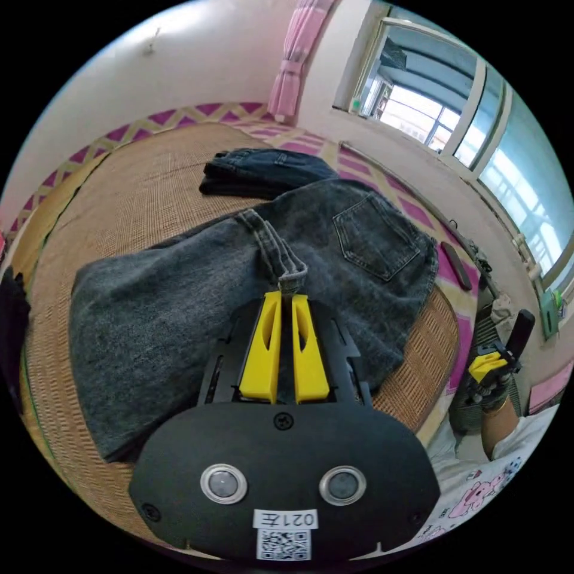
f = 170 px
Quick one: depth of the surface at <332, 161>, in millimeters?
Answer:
637 millimeters
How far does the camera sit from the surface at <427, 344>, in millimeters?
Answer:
215 millimeters
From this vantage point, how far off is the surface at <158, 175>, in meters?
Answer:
0.303 meters
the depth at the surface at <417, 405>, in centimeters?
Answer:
16.2 centimeters
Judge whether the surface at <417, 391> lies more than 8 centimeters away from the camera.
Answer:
yes
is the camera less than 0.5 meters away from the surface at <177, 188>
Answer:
yes
